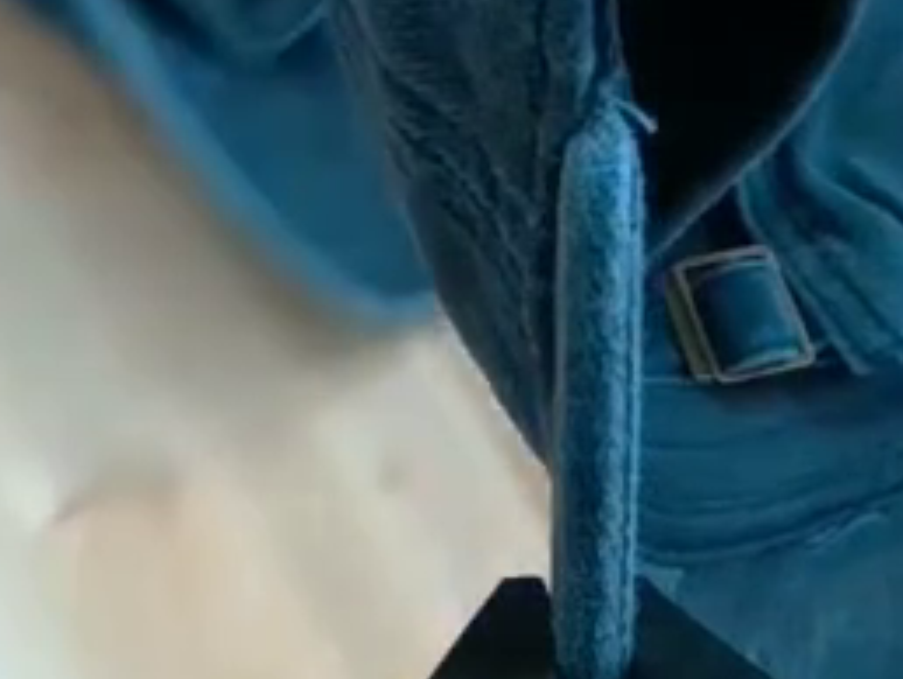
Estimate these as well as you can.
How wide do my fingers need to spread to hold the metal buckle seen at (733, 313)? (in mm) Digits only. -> 18
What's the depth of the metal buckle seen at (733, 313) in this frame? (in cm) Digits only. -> 17.4
